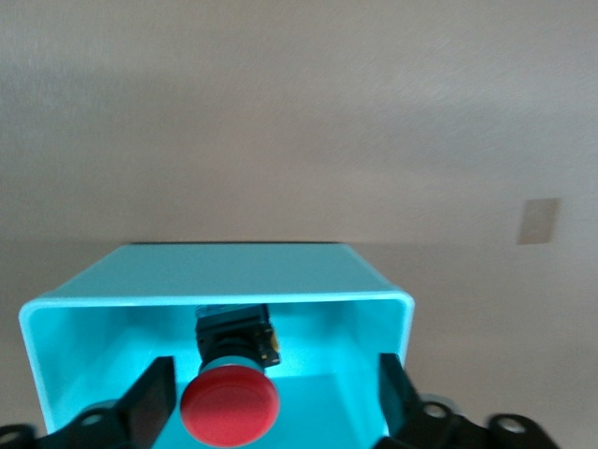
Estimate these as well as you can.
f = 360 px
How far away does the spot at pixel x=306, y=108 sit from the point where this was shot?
about 7.2 inches
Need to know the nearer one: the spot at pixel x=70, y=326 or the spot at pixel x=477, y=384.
the spot at pixel x=70, y=326
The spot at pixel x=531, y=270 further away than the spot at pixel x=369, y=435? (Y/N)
Y
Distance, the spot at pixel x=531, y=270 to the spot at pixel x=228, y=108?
about 8.4 inches
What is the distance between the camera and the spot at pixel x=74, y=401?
about 6.1 inches
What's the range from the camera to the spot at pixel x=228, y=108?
about 7.0 inches
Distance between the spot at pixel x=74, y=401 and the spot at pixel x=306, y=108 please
about 6.8 inches
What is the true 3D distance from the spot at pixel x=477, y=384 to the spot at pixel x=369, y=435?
about 4.8 inches
